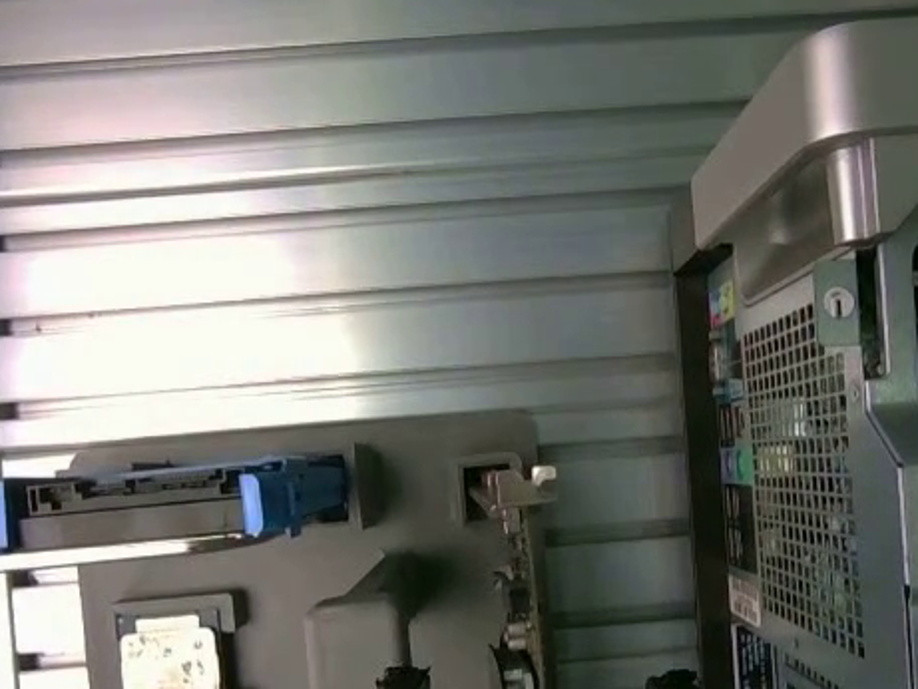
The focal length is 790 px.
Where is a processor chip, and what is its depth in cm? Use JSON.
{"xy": [172, 676], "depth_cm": 34.9}
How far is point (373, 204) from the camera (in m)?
0.37
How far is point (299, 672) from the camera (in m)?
0.36
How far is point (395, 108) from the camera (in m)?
0.37
